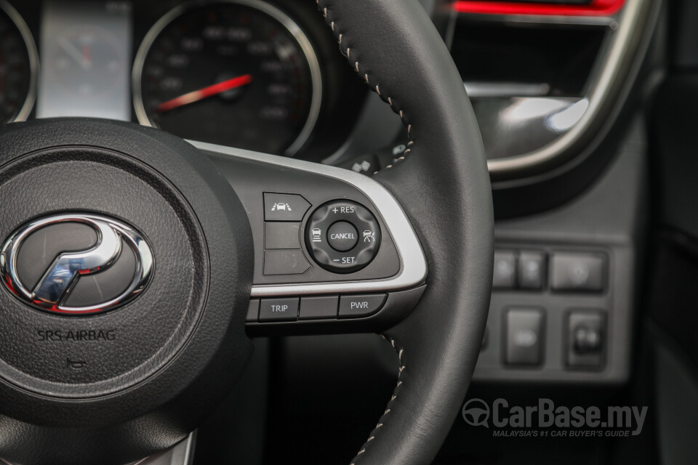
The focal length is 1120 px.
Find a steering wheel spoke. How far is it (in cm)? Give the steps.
Position in the image: (323, 247)
Endpoints: (192, 142), (401, 319)
Apparent size = √((401 − 192)² + (319 − 142)²) = 274 px
True size ≈ 11.2 cm
Distance = focal length × true size ÷ apparent size = 1120 × 11.2 ÷ 274 = 45.8 cm
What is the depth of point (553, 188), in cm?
64.0
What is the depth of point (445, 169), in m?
0.450
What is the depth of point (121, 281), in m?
0.433
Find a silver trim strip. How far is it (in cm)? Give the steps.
Position in the image: (382, 204)
Endpoints: (187, 141), (423, 280)
Apparent size = √((423 − 187)² + (280 − 141)²) = 274 px
True size ≈ 11.2 cm
Distance = focal length × true size ÷ apparent size = 1120 × 11.2 ÷ 274 = 45.8 cm
